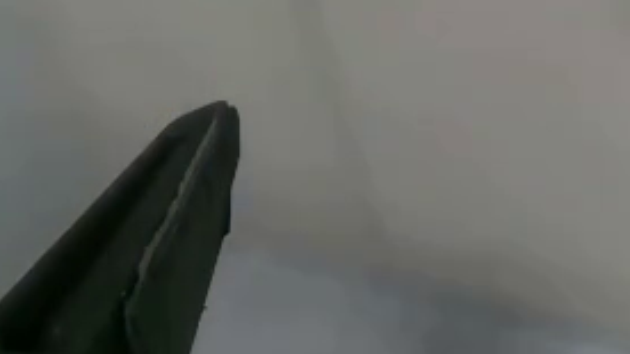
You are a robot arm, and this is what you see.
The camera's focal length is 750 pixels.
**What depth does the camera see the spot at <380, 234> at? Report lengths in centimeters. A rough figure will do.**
79 cm

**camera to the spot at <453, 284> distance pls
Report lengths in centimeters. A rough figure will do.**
79 cm

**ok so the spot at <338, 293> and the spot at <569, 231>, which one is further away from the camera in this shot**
the spot at <338, 293>

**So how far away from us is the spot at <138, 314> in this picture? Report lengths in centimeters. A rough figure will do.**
11 cm

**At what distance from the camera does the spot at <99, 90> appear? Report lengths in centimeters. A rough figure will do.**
84 cm

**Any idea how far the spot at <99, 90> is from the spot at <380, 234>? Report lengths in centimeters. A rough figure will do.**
33 cm

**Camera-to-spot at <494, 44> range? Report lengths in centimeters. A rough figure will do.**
51 cm

